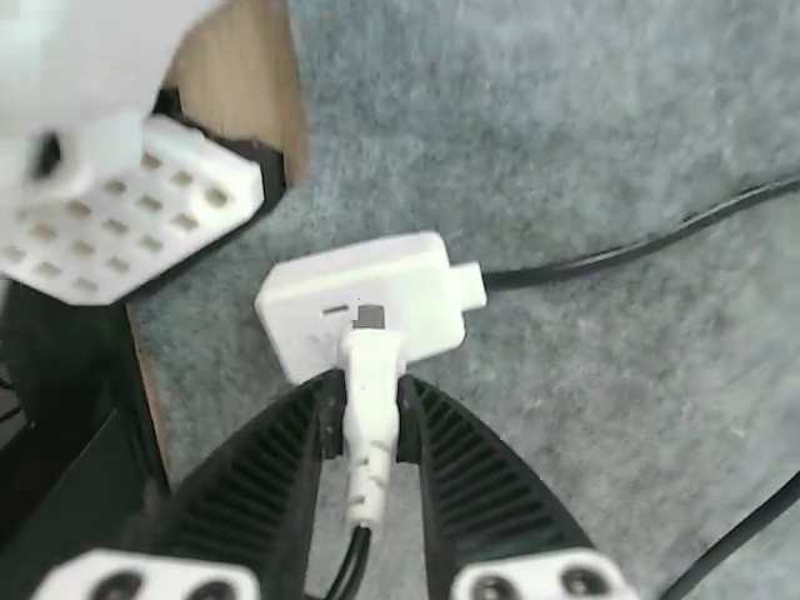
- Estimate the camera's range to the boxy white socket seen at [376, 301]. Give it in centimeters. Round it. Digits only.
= 14
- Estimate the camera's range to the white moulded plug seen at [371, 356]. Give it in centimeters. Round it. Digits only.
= 13
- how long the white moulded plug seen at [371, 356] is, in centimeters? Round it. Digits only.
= 4
